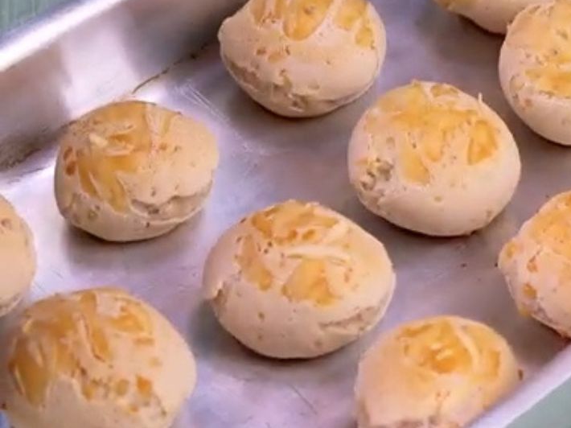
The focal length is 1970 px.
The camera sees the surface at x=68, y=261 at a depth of 23 inches.
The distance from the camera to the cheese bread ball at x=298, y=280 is 22 inches.
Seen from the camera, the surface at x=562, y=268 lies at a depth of 22 inches.
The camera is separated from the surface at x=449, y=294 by 23 inches.
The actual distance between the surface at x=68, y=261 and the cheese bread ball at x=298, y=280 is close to 3 inches.
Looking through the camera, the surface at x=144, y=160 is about 23 inches away.
